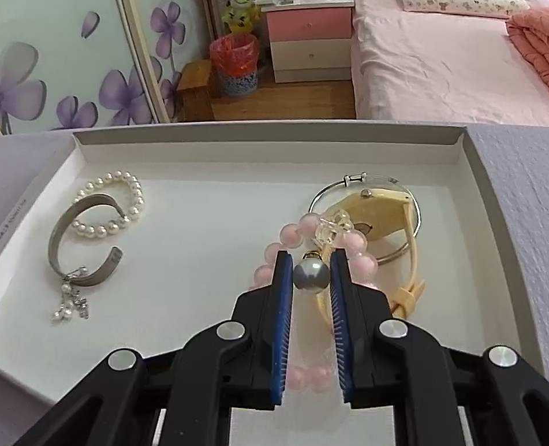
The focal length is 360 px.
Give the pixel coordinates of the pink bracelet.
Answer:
[359,245]

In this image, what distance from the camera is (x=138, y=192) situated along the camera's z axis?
0.251 m

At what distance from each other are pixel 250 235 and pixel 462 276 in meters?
0.127

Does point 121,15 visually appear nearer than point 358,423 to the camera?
No

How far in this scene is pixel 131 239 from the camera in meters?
0.231

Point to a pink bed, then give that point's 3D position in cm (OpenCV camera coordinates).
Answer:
(457,69), at (56.8, -46.8, 92.7)

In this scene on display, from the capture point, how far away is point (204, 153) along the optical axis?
267 mm

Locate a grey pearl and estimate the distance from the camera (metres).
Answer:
(311, 275), 0.121 metres

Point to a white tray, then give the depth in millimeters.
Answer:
[255, 149], 258 millimeters

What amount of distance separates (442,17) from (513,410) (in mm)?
1647

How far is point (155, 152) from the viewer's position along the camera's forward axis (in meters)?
0.275

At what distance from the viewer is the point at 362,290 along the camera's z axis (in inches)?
3.72

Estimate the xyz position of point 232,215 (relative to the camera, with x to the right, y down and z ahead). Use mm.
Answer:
(-28, -4, 233)

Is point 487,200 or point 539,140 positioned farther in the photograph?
point 539,140

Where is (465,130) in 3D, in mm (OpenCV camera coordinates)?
(131, -61, 213)

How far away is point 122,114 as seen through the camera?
127.8 centimetres

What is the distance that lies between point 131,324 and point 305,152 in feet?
0.539

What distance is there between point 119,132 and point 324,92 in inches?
63.93

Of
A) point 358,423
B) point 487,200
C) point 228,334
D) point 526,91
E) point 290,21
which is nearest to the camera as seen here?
point 228,334

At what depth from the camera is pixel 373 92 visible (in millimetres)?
941

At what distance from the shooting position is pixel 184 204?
245 millimetres
